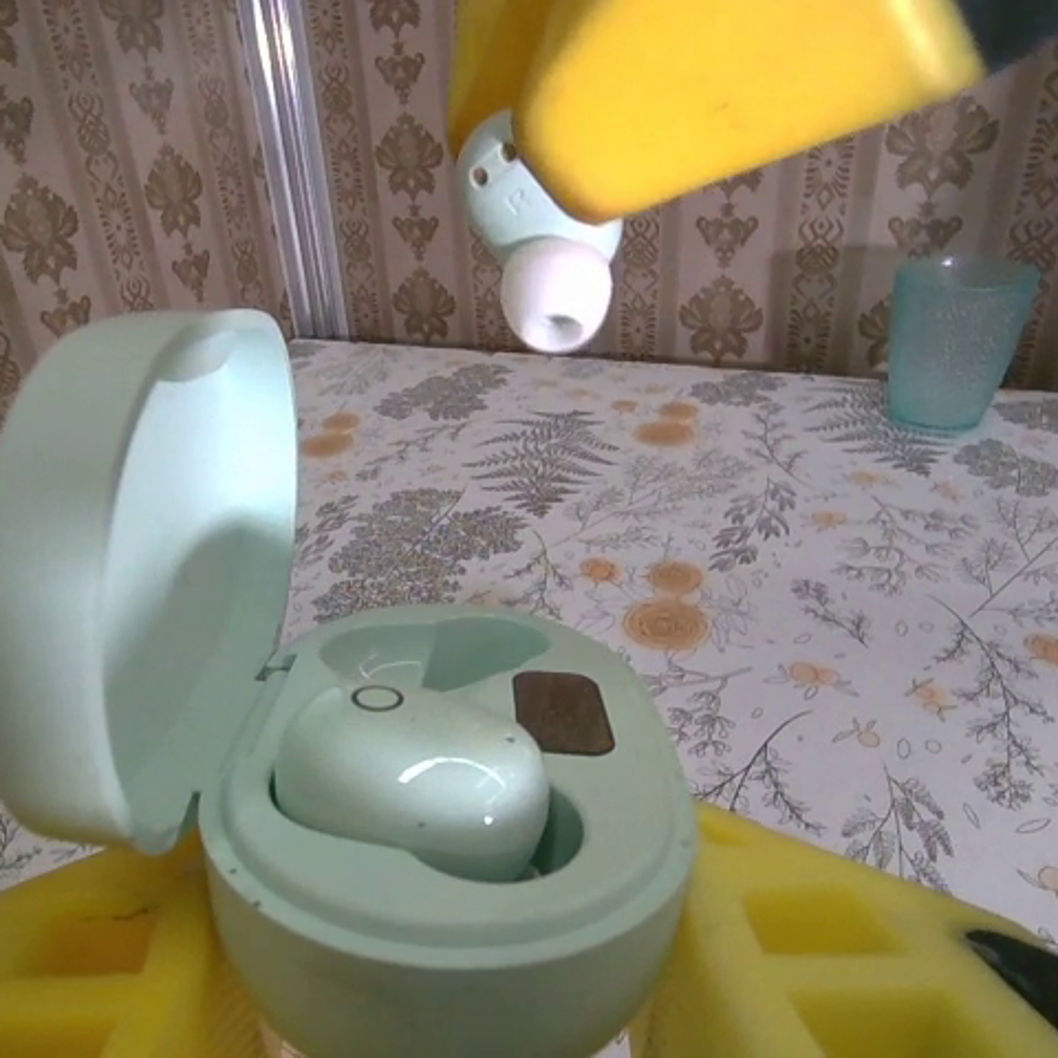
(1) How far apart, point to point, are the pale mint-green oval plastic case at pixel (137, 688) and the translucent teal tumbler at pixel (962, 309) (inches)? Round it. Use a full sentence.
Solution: Going straight from the pale mint-green oval plastic case at pixel (137, 688) to the translucent teal tumbler at pixel (962, 309) covers 22 in.
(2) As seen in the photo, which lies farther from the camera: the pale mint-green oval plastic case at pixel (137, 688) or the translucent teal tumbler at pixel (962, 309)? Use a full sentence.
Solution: Measured from the camera, the farther of the pale mint-green oval plastic case at pixel (137, 688) and the translucent teal tumbler at pixel (962, 309) is the translucent teal tumbler.
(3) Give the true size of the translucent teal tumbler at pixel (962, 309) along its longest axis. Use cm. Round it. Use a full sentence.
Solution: The actual length of the translucent teal tumbler at pixel (962, 309) is close to 11 cm.
